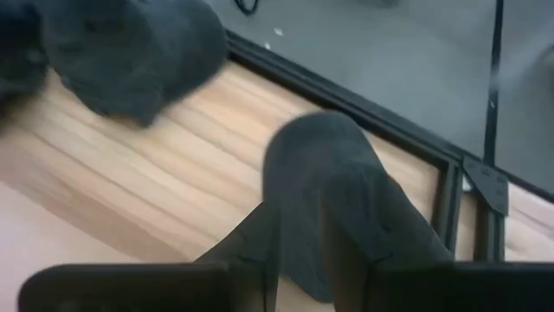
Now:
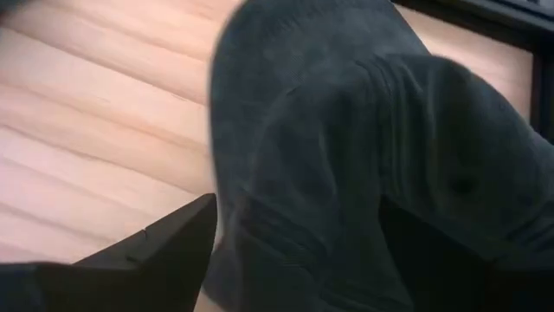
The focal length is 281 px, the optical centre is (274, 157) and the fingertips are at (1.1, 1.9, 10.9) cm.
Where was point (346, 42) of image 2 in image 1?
[337, 153]
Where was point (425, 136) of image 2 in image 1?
[368, 206]
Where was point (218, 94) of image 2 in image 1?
[269, 169]
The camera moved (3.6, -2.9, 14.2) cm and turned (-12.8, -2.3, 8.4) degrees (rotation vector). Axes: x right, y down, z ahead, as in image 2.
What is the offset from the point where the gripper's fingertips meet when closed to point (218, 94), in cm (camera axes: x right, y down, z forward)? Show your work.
In image 1: (269, 169)
Lens distortion: small
Corrected for the turn = (269, 169) rotated by (12.8, 2.3, -8.4) degrees = (277, 106)
Parallax in x = 277 - 218 = 59 px
Pixels from centre = 277 - 274 = 3 px
Depth = (focal length · move right - pixels from centre · move ahead) / parallax = (281 · 3.6 - 3 · 14.2) / 59 = (1011.6 - 42.6) / 59 = 969 / 59 = 16.4 cm
Right of the camera = (x - centre x) · depth / focal length = (218 - 274) · 16.4 / 281 = -3.3 cm
Down from the camera = (y - centre y) · depth / focal length = (94 - 157) · 16.4 / 281 = -3.7 cm
From the fingertips = (right, down, depth) - fingertips = (-3.3, -3.7, 16.4) - (1.1, 1.9, 10.9) = (-4.4, -5.6, 5.5) cm
Would closing now pinch that exact spot? no
